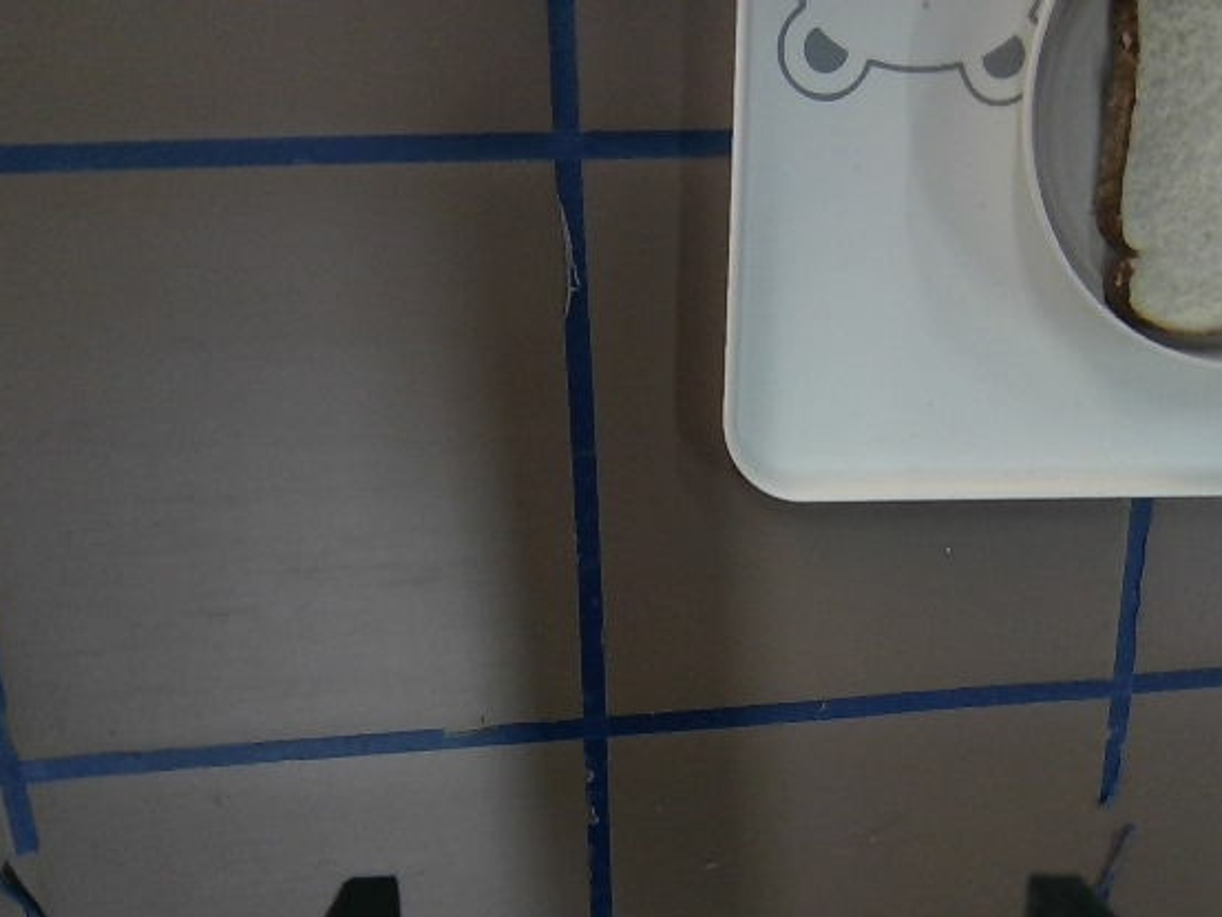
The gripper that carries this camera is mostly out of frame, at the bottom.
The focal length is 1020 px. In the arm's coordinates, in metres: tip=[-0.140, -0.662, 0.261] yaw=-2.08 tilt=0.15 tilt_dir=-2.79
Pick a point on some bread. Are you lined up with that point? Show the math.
Bread: at (1209, 193)
Spot straight below the gripper: (584, 539)
Error right in the picture ≈ 0.229 m
Error up in the picture ≈ 0.129 m
Picture right, in the arm's axes = (cos(yaw), sin(yaw)) = (cos(-2.08), sin(-2.08)) = (-0.487, -0.873)
Picture up, in the arm's axes = (-sin(yaw), cos(yaw)) = (0.873, -0.487)
Move = error right × picture right + error up × picture up = 0.229 × (-0.487, -0.873) + 0.129 × (0.873, -0.487) = (0.001, -0.263) m
Goal = tip + move = (-0.140, -0.662) + (0.001, -0.263) = (-0.139, -0.925) m
Distance to move = √(0.001² + (-0.263)²) = 0.263 m
Lined up (within 0.02 m)? 0.263 ≥ 0.02, so no
